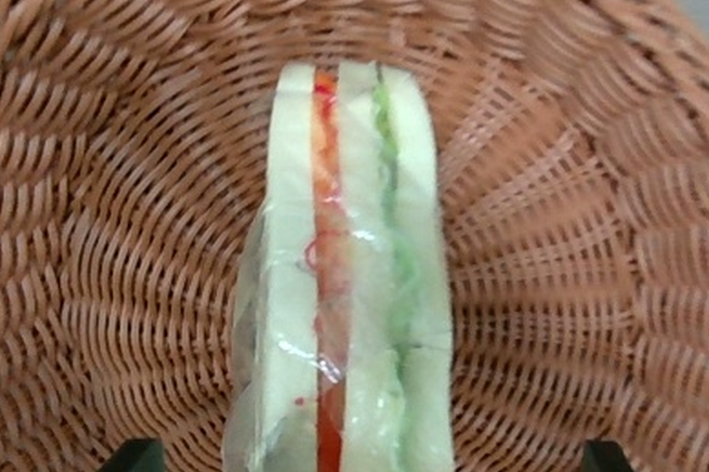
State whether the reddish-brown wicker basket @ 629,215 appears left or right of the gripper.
Right.

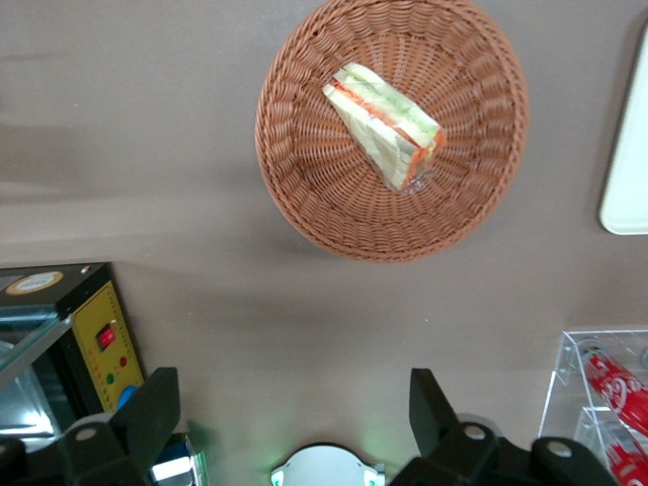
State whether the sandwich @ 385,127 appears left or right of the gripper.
Right.

